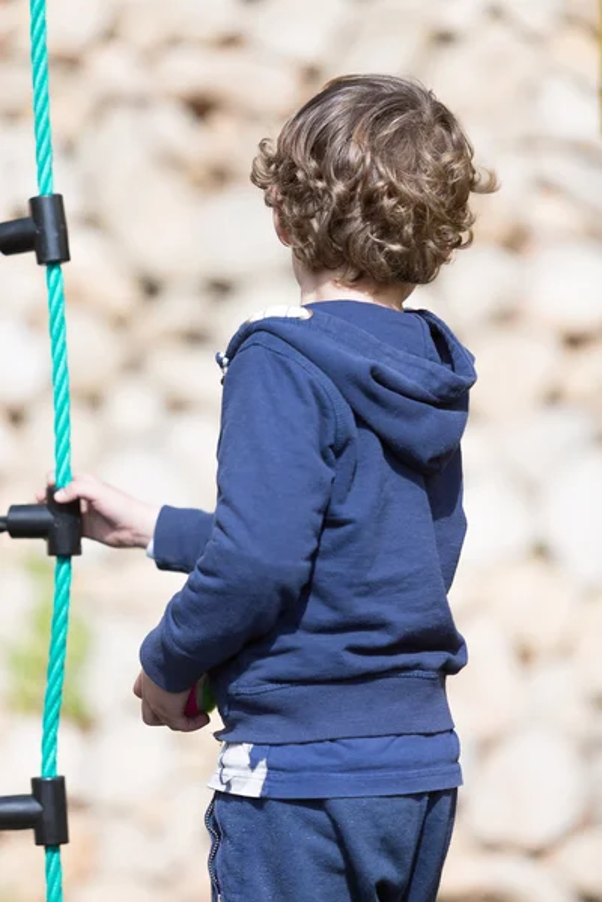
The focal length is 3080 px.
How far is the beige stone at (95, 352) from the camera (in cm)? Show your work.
Edges: (80, 309), (85, 396)
Physical size ≈ 26.7 cm
Apparent size = √((85 - 80)² + (396 - 309)²) = 87 px
Distance from the camera = focal length · physical size / apparent size = 3080 · 26.7 / 87 = 945.2 cm
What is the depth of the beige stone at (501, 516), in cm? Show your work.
Edges: (490, 476), (490, 565)
Physical size ≈ 25.7 cm
Apparent size = 565 - 476 = 89 px
Distance from the camera = focal length · physical size / apparent size = 3080 · 25.7 / 89 = 889.4 cm
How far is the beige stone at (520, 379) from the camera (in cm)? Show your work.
Edges: (509, 329), (509, 418)
Physical size ≈ 27.6 cm
Apparent size = 418 - 329 = 89 px
Distance from the camera = focal length · physical size / apparent size = 3080 · 27.6 / 89 = 955.1 cm
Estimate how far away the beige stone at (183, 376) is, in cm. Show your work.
Edges: (148, 374), (221, 374)
Physical size ≈ 22.1 cm
Apparent size = 221 - 148 = 73 px
Distance from the camera = focal length · physical size / apparent size = 3080 · 22.1 / 73 = 932.4 cm
